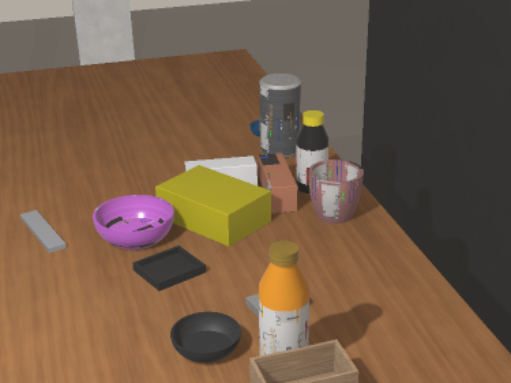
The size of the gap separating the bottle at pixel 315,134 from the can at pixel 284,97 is 0.085 meters.
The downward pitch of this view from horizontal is 27 deg.
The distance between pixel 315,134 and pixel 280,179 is 0.084 meters.
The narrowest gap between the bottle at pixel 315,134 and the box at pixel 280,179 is 0.014 meters.
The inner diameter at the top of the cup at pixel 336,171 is 0.068 meters.
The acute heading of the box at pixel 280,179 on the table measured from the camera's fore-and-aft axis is 9 deg.
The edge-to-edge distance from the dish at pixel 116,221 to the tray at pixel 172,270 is 0.023 meters.
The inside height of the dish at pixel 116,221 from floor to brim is 0.029 meters.
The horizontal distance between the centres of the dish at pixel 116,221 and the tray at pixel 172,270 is 0.105 meters.
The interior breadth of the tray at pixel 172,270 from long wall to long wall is 0.056 meters.
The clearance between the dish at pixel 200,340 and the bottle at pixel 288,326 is 0.026 meters.
